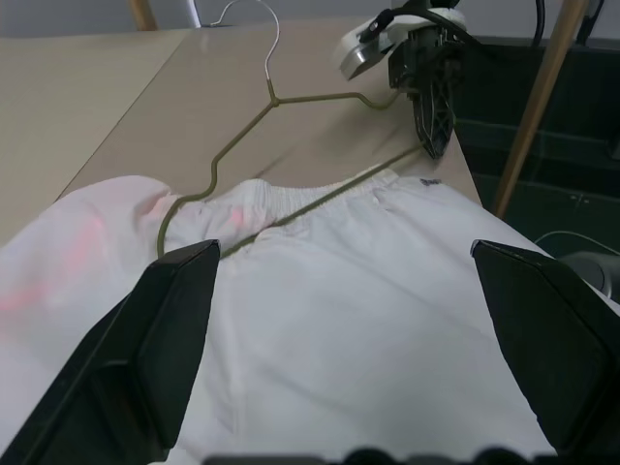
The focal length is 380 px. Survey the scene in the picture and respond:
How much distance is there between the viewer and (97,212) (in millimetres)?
288

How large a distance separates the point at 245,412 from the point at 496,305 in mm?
148

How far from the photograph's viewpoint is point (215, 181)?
356 millimetres

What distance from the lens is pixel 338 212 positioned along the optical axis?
29.5cm

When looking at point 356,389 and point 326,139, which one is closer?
point 356,389

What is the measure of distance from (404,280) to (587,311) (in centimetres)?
18.7

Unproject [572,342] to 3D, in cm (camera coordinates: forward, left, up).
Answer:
(6.6, -4.7, -1.9)

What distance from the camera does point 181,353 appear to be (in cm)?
7.5

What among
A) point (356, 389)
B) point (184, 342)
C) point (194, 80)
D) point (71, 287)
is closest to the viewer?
point (184, 342)

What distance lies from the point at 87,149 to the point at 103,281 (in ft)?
0.77

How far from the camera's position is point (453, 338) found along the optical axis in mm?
221

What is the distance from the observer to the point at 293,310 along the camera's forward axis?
0.767 ft

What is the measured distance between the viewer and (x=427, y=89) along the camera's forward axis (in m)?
0.31

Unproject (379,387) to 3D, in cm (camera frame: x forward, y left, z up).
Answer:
(20.2, -3.8, -8.1)

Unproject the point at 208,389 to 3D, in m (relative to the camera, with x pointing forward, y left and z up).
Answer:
(0.203, 0.053, -0.082)

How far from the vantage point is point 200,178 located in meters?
0.36

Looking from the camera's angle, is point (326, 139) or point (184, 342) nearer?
point (184, 342)

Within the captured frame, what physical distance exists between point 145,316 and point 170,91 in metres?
0.51

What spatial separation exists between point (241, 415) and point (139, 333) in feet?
0.50

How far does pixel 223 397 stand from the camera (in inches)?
7.87

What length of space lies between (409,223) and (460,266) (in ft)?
0.16

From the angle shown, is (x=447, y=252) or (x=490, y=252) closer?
(x=490, y=252)

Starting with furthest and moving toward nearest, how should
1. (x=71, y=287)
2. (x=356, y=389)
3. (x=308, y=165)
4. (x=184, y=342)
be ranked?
(x=308, y=165) → (x=71, y=287) → (x=356, y=389) → (x=184, y=342)
